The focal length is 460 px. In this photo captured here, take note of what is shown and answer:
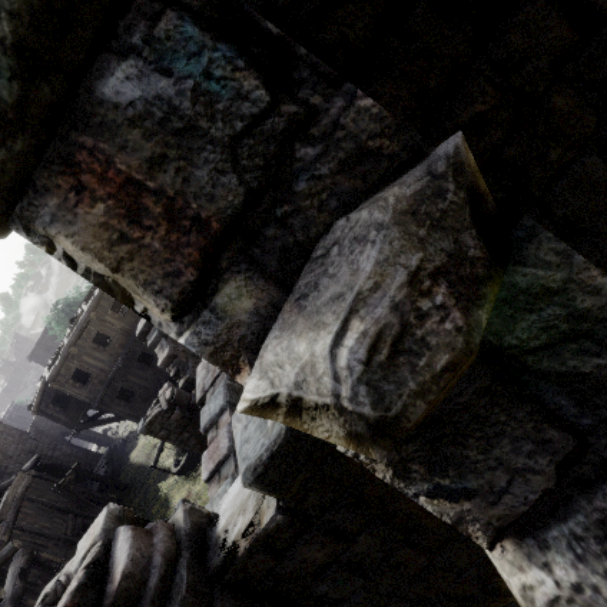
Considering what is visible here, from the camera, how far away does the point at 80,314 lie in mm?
28133

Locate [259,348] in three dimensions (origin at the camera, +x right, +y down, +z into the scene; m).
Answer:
(-0.11, 0.11, 1.15)

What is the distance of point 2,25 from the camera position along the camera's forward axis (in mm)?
912

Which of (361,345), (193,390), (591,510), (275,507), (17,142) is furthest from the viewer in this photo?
(193,390)

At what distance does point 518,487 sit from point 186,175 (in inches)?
44.8

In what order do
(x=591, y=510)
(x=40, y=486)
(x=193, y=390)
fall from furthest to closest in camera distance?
(x=40, y=486) > (x=193, y=390) > (x=591, y=510)

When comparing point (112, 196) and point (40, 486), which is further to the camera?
point (40, 486)

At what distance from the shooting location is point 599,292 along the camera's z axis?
1.06 meters

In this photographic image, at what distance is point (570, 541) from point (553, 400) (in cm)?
36

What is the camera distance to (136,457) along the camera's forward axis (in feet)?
105

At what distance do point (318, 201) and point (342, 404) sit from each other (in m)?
0.46

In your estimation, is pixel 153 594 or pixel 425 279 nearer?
pixel 425 279

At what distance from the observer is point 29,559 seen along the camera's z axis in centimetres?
1589

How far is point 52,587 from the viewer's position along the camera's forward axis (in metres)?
4.68

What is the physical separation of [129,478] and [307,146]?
33.4 meters

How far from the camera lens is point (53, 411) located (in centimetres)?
2796

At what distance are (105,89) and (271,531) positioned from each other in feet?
12.1

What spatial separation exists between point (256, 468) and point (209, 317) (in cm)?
254

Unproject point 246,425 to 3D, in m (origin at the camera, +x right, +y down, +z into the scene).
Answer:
(-0.46, 1.00, 3.75)

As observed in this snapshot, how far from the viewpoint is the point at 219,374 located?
8948 millimetres

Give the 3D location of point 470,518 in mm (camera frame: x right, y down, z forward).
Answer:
(444, 573, 1225)

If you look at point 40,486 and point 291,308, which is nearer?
point 291,308

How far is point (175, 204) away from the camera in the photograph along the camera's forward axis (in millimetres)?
1073
